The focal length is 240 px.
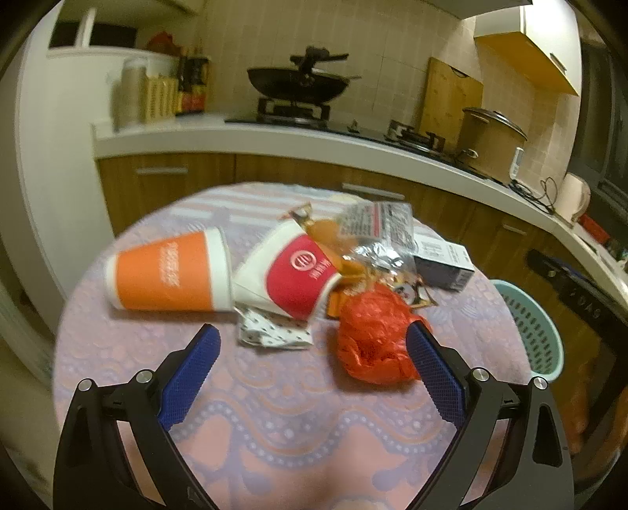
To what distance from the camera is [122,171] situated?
42.1 cm

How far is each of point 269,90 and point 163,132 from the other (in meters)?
0.332

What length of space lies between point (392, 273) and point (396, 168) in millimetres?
313

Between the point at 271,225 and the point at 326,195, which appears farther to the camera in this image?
the point at 326,195

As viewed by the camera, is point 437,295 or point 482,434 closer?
point 482,434

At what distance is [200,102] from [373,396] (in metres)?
1.014

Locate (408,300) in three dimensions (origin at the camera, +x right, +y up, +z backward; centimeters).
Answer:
(9.9, -4.3, -23.5)

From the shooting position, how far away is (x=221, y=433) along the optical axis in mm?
125

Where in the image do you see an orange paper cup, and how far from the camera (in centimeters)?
(169, 273), 17.0 centimeters

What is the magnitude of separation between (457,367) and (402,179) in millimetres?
487

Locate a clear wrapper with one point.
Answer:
[373,232]

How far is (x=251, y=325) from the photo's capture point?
0.181 metres

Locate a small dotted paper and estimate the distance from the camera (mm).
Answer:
(273, 334), 185 mm

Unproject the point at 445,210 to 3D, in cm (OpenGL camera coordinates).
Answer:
(33.0, 12.2, -53.1)

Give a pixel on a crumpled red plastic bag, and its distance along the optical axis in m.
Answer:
(375, 337), 0.167 m

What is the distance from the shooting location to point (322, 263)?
199mm

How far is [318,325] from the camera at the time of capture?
217 millimetres

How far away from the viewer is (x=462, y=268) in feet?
0.851

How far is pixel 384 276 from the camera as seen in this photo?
0.240 meters

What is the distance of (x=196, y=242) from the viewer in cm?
19.5
